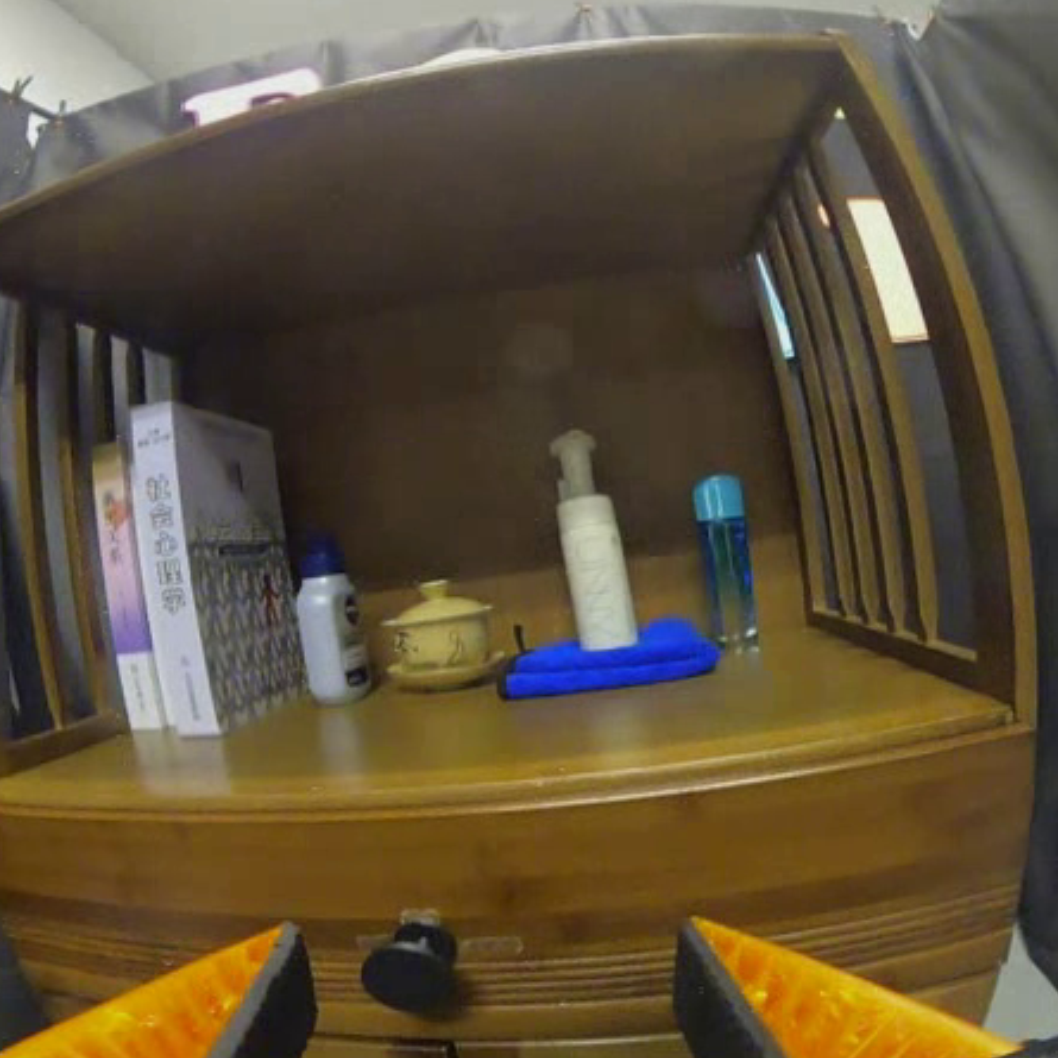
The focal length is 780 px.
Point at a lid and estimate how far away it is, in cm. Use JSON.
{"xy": [443, 602], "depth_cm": 55.6}
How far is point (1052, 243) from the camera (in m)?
0.823
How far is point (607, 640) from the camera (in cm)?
55.0
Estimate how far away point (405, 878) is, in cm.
31.2
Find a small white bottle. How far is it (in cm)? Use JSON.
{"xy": [326, 614], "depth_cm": 53.7}
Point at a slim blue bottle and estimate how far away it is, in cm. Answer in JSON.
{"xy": [716, 500], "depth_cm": 52.8}
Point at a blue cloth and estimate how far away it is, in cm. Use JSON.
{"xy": [664, 655], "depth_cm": 47.6}
